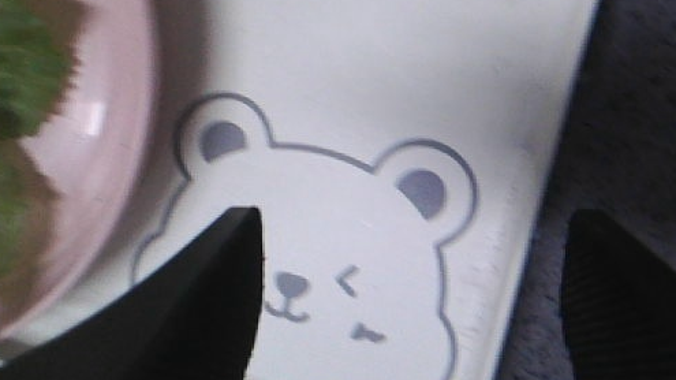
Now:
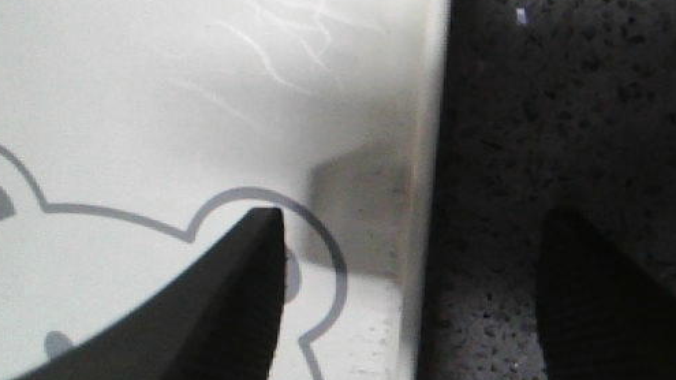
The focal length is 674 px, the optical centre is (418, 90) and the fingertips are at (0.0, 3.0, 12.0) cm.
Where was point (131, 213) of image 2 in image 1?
[335, 152]
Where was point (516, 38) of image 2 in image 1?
[612, 62]
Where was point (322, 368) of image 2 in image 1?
[448, 266]
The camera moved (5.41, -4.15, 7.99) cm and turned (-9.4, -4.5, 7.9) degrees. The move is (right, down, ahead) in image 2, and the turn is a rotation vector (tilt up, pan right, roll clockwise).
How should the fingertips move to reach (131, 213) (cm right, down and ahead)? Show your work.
Same point in image 1: (335, 152)
Lens distortion: small
Corrected for the turn = (335, 152) rotated by (9.4, 4.5, -7.9) degrees = (390, 49)
Parallax in x = 390 − 131 = 259 px
Pixels from centre = 390 − 418 = -28 px
Depth = (focal length × move right − pixels from centre × move ahead) ÷ parallax = (674 × 5.41 − (-28) × 7.99) ÷ 259 = (3646.34 − (-223.72)) ÷ 259 = 3870.06 ÷ 259 = 14.9 cm
Right of the camera = (x − centre x) × depth ÷ focal length = (131 − 418) × 14.9 ÷ 674 = -6.3 cm
Down from the camera = (y − centre y) × depth ÷ focal length = (213 − 90) × 14.9 ÷ 674 = 2.7 cm
From the fingertips = (right, down, depth) − fingertips = (-6.3, 2.7, 14.9) − (0.0, 3.0, 12.0) = (-6.3, -0.3, 2.9) cm
Between the fingers? no
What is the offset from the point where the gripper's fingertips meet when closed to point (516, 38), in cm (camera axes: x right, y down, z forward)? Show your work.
Same point in image 1: (612, 62)
Lens distortion: small
Corrected for the turn = (612, 62) rotated by (9.4, 4.5, -7.9) degrees = (662, -84)
Parallax in x = 662 − 516 = 146 px
Pixels from centre = 662 − 418 = 244 px
Depth = (focal length × move right − pixels from centre × move ahead) ÷ parallax = (674 × 5.41 − 244 × 7.99) ÷ 146 = (3646.34 − 1949.56) ÷ 146 = 1696.78 ÷ 146 = 11.6 cm
Right of the camera = (x − centre x) × depth ÷ focal length = (516 − 418) × 11.6 ÷ 674 = 1.7 cm
Down from the camera = (y − centre y) × depth ÷ focal length = (38 − 90) × 11.6 ÷ 674 = -0.9 cm
From the fingertips = (right, down, depth) − fingertips = (1.7, -0.9, 11.6) − (0.0, 3.0, 12.0) = (1.7, -3.9, -0.4) cm
Between the fingers? no
